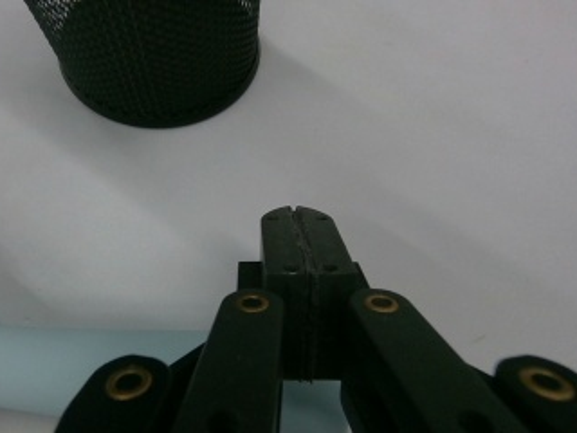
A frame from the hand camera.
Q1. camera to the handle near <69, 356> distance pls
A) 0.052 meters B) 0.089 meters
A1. B) 0.089 meters

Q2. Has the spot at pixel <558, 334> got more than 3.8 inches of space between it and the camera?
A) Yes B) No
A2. A) Yes

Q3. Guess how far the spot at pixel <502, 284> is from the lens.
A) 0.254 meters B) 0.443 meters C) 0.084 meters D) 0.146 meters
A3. D) 0.146 meters

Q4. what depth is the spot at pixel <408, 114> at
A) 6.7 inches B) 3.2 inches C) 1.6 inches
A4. A) 6.7 inches

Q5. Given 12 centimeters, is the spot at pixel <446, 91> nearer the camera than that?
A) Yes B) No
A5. B) No

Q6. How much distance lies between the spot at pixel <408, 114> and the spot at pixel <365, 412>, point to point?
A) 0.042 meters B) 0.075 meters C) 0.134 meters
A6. C) 0.134 meters

